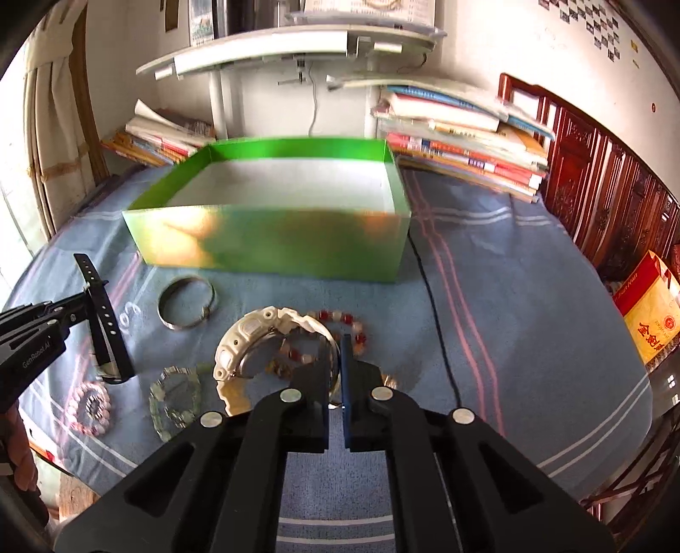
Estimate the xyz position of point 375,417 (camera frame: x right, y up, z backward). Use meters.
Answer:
(0.012, -0.042, -0.069)

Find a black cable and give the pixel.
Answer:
(439, 332)

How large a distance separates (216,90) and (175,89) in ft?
0.59

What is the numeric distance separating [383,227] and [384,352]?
3.68 inches

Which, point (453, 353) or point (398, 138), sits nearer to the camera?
point (453, 353)

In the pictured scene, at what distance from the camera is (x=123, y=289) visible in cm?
22.1

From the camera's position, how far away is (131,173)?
0.47 meters

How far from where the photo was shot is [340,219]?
7.46 inches

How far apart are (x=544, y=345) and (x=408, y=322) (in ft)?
0.46

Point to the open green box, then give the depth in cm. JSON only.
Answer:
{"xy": [272, 251], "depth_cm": 21.8}

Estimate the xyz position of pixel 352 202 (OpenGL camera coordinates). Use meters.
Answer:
(0.022, 0.097, -0.331)

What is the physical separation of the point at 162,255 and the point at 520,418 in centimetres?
36.0

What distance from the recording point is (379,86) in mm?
432

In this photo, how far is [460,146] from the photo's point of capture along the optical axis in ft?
1.11

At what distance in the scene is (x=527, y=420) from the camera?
0.14 m

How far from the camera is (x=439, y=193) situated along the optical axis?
1.129 feet

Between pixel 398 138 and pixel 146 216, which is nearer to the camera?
pixel 146 216

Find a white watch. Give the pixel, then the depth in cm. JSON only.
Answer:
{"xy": [251, 335], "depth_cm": 12.6}

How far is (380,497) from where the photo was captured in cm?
11.3

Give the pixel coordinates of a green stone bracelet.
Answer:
[176, 402]

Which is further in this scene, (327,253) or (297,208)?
(327,253)
